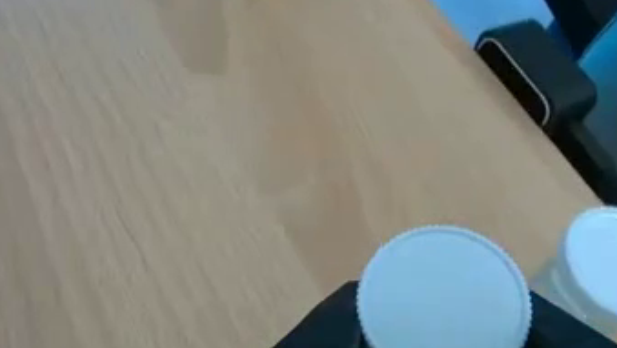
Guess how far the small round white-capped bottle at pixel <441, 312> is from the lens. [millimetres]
86
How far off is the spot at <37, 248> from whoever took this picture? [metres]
0.180
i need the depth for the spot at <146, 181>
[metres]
0.193
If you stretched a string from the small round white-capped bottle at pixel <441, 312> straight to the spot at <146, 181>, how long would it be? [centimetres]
12.9
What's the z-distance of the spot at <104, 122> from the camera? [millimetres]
205
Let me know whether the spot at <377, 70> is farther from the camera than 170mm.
yes
